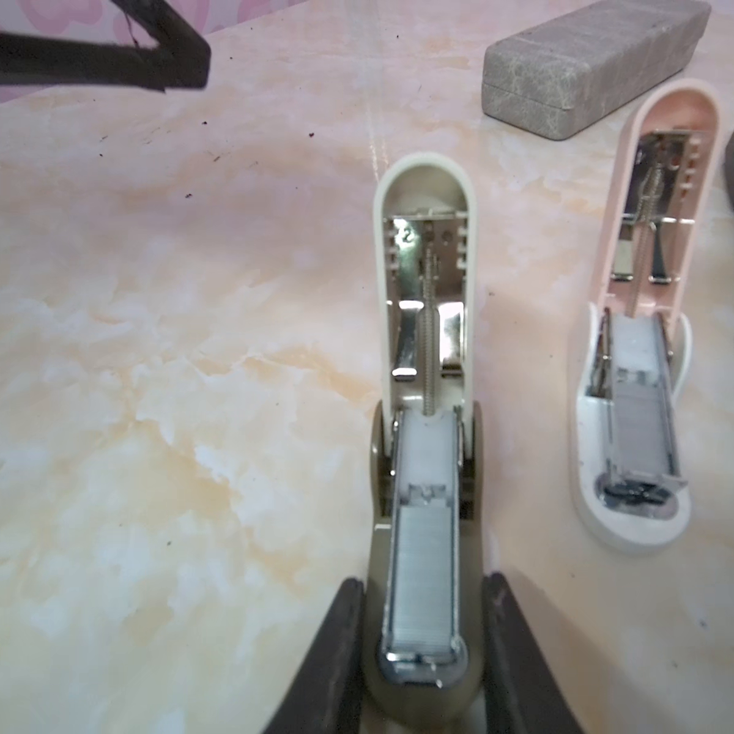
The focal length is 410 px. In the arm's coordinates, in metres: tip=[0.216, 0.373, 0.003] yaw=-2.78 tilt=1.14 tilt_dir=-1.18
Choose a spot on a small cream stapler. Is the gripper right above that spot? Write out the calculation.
Small cream stapler: at (631, 495)
Spot straight below the gripper: (413, 602)
Offset right in the picture ≈ 0.055 m
Offset up in the picture ≈ 0.020 m
Picture right, in the arm's axes = (cos(yaw), sin(yaw)) = (cos(-2.78), sin(-2.78)) = (-0.935, -0.354)
Picture up, in the arm's axes = (-sin(yaw), cos(yaw)) = (0.354, -0.935)
Move = offset right * picture right + offset up * picture up = 0.055 * (-0.935, -0.354) + 0.020 * (0.354, -0.935) = (-0.044, -0.038) m
New position = tip + move = (0.216, 0.373) + (-0.044, -0.038) = (0.172, 0.335) m
Length of the move = sqrt((-0.044)^2 + (-0.038)^2) = 0.058 m
Lined up (within 0.02 m)? 0.058 >= 0.02, so no
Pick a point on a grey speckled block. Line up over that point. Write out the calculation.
Grey speckled block: at (578, 65)
Spot straight below the gripper: (413, 602)
Offset right in the picture ≈ 0.089 m
Offset up in the picture ≈ 0.230 m
Picture right, in the arm's axes = (cos(yaw), sin(yaw)) = (cos(-2.78), sin(-2.78)) = (-0.935, -0.354)
Picture up, in the arm's axes = (-sin(yaw), cos(yaw)) = (0.354, -0.935)
Move = offset right * picture right + offset up * picture up = 0.089 * (-0.935, -0.354) + 0.230 * (0.354, -0.935) = (-0.002, -0.247) m
New position = tip + move = (0.216, 0.373) + (-0.002, -0.247) = (0.214, 0.126) m
Length of the move = sqrt((-0.002)^2 + (-0.247)^2) = 0.247 m
Already lined up (within 0.02 m)? 0.247 >= 0.02, so no
